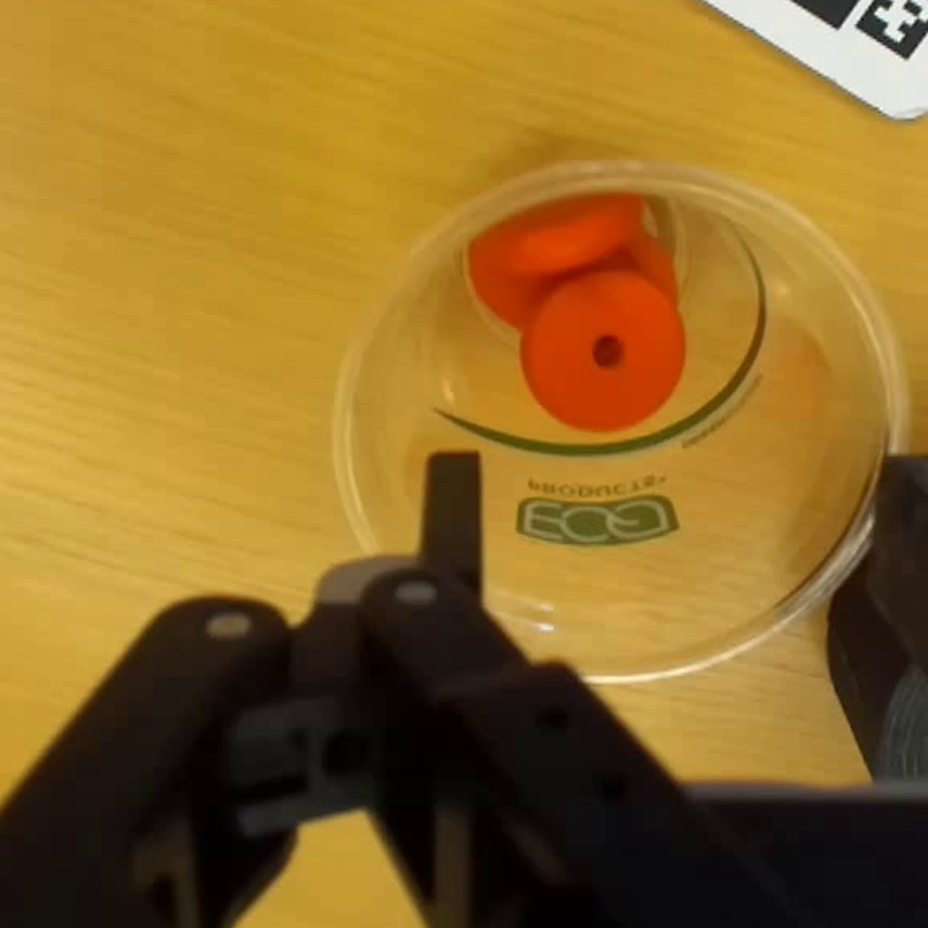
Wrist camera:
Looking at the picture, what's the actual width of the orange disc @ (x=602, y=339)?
approx. 3.7 cm
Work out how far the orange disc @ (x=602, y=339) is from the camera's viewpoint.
approx. 27.2 cm
